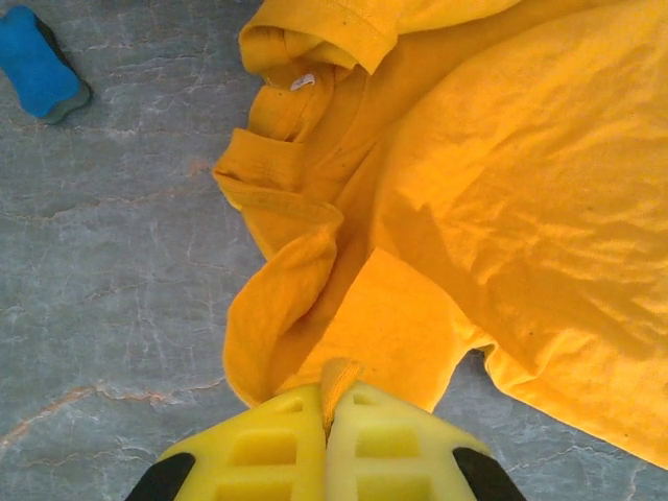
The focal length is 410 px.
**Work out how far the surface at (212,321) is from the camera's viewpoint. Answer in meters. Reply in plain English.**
The distance from the camera to the surface at (212,321) is 0.260 meters.

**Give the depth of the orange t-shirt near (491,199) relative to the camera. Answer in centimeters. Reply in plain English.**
Along the camera's viewing axis, the orange t-shirt near (491,199) is 27.0 centimeters out.

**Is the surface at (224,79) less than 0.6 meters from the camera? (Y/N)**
Y

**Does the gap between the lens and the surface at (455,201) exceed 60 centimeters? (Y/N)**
N

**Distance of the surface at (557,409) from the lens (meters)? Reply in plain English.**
The distance from the camera to the surface at (557,409) is 0.254 meters.

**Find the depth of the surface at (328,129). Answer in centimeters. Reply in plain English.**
From the viewpoint of this photo, the surface at (328,129) is 26.8 centimeters away.

